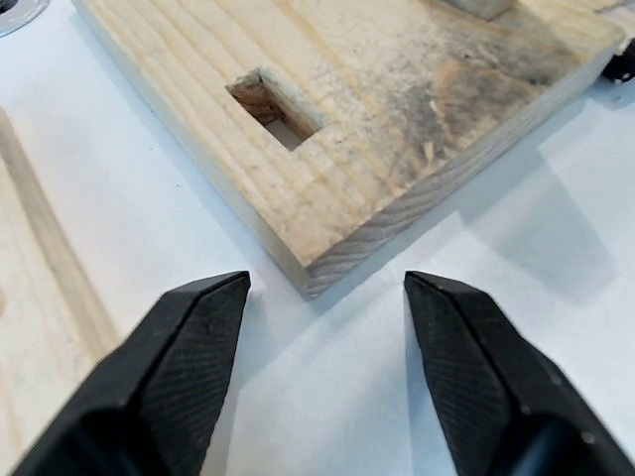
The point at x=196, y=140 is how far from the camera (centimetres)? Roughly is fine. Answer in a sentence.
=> The camera is separated from the point at x=196, y=140 by 10 cm.
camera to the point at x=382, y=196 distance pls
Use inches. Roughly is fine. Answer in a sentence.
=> From the lens, the point at x=382, y=196 is about 3 in away.
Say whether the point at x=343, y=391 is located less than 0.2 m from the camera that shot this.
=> Yes
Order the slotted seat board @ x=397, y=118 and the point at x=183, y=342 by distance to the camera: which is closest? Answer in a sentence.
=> Comparing how far the slotted seat board @ x=397, y=118 and the point at x=183, y=342 are from the camera, the nearer is the point at x=183, y=342.
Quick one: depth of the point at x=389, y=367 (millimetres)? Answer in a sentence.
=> Along the camera's viewing axis, the point at x=389, y=367 is 95 mm out.
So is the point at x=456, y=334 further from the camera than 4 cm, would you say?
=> Yes
